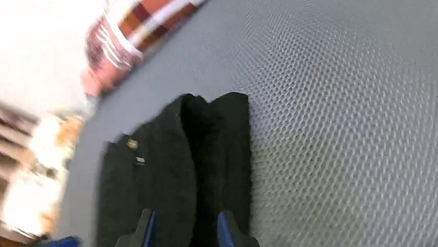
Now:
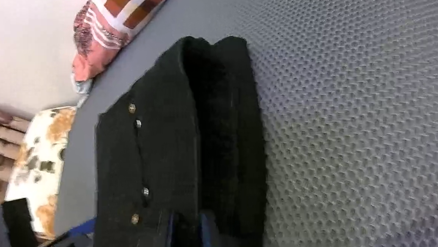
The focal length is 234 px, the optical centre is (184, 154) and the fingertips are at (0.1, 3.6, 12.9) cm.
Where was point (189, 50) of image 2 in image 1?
[188, 106]
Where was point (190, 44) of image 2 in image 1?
[189, 101]
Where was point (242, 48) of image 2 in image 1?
[241, 102]
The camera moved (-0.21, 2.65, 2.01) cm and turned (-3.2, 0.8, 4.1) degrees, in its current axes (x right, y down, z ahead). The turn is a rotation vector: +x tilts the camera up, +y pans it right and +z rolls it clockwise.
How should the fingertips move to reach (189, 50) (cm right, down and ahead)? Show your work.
Same point in image 1: (188, 106)
Lens distortion: too large to triangulate
Depth by eye ≈ 16.2 cm
Right of the camera ≈ 0.4 cm
Down from the camera ≈ -7.8 cm
From the fingertips = (right, down, depth) - fingertips = (0.4, -7.8, 16.2) - (0.1, 3.6, 12.9) = (0.3, -11.4, 3.3) cm
Would the fingertips close on that exact spot? no
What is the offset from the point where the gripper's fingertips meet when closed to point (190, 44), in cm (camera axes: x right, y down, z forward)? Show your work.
Same point in image 1: (189, 101)
Lens distortion: too large to triangulate
Depth by eye ≈ 16.2 cm
Right of the camera ≈ 0.4 cm
Down from the camera ≈ -8.2 cm
From the fingertips = (right, down, depth) - fingertips = (0.4, -8.2, 16.2) - (0.1, 3.6, 12.9) = (0.3, -11.8, 3.3) cm
Would the fingertips close on that exact spot? no
